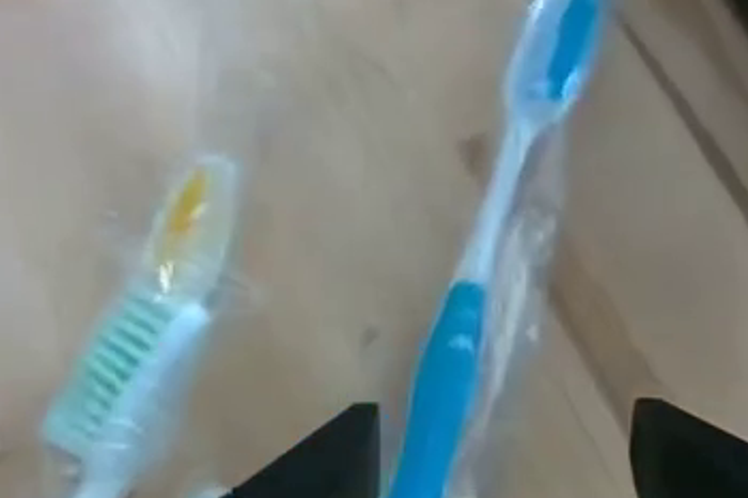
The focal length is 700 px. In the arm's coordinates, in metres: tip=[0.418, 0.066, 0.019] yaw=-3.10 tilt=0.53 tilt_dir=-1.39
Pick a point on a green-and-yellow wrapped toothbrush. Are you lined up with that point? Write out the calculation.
Green-and-yellow wrapped toothbrush: at (129, 366)
Where the gripper would land: (518, 435)
Gap right in the picture ≈ -0.077 m
Gap up in the picture ≈ 0.013 m
Picture right, in the arm's axes = (cos(yaw), sin(yaw)) = (cos(-3.10), sin(-3.10)) = (-0.999, -0.042)
Picture up, in the arm's axes = (-sin(yaw), cos(yaw)) = (0.042, -0.999)
Move = gap right × picture right + gap up × picture up = -0.077 × (-0.999, -0.042) + 0.013 × (0.042, -0.999) = (0.077, -0.010) m
Goal = tip + move = (0.418, 0.066) + (0.077, -0.010) = (0.495, 0.056) m
Distance to move = √(0.077² + (-0.010)²) = 0.078 m
Lined up (within 0.02 m)? 0.078 ≥ 0.02, so no
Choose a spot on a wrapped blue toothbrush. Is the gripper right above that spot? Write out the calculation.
Wrapped blue toothbrush: at (458, 366)
Where the gripper would land: (518, 435)
Gap right in the picture ≈ -0.011 m
Gap up in the picture ≈ 0.012 m
Picture right, in the arm's axes = (cos(yaw), sin(yaw)) = (cos(-3.10), sin(-3.10)) = (-0.999, -0.042)
Picture up, in the arm's axes = (-sin(yaw), cos(yaw)) = (0.042, -0.999)
Move = gap right × picture right + gap up × picture up = -0.011 × (-0.999, -0.042) + 0.012 × (0.042, -0.999) = (0.011, -0.012) m
Goal = tip + move = (0.418, 0.066) + (0.011, -0.012) = (0.429, 0.054) m
Distance to move = √(0.011² + (-0.012)²) = 0.016 m
Lined up (within 0.02 m)? 0.016 < 0.02, so yes
